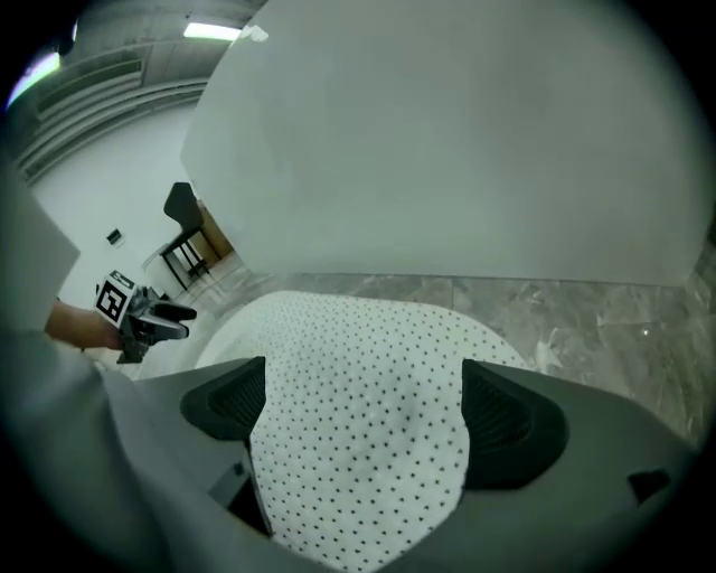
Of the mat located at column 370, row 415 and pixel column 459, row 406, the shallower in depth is pixel column 459, row 406.
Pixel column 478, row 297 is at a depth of 24.2 cm.
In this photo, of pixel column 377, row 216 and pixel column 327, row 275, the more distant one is pixel column 327, row 275.
